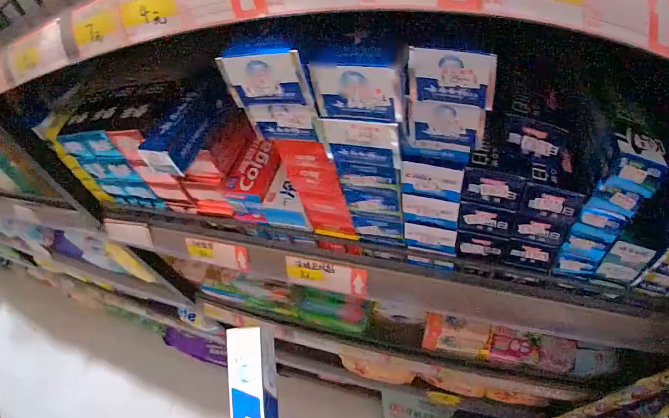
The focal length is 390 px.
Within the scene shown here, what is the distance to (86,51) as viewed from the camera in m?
0.20

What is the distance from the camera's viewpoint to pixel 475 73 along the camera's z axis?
0.581 ft

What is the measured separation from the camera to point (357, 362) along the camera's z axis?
834mm

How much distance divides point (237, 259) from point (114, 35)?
319 millimetres

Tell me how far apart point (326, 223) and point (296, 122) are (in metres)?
0.17

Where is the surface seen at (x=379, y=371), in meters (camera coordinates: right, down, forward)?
(0.116, 0.377, 0.846)

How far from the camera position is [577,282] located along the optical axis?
31.4 cm

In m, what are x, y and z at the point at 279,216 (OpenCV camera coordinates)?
(-0.057, 0.008, 0.401)

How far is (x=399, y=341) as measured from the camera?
66.2 cm

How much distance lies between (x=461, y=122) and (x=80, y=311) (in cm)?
185.3

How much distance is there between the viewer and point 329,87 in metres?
0.19

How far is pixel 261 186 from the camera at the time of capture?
394mm

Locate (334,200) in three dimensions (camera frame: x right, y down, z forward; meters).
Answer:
(0.000, -0.007, 0.341)

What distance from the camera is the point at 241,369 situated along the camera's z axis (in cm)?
34.0

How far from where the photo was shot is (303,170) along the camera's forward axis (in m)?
0.32
